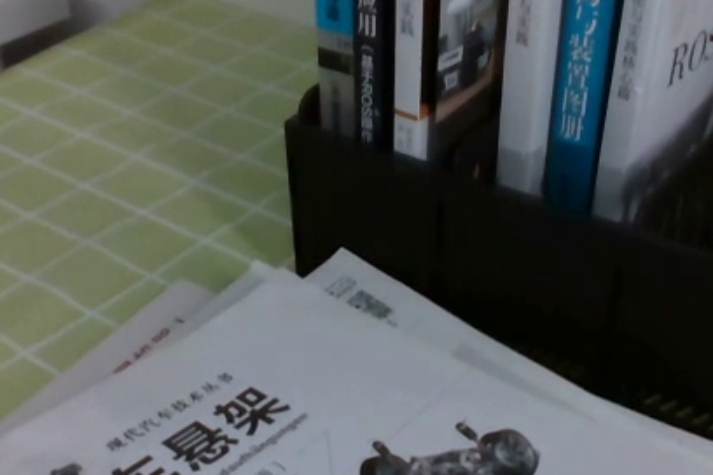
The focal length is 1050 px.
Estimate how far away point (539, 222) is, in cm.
39.7
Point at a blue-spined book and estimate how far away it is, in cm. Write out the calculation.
Pixel: (591, 88)
Endpoints: (558, 69), (610, 77)
Size in the image = sqrt((610 - 558)^2 + (77 - 69)^2) = 53 px
True size ≈ 2.1 cm
Distance = focal length * true size / size in the image = 1050 * 2.1 / 53 = 41.6 cm
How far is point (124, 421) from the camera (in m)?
0.372
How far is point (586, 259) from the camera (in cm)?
39.3
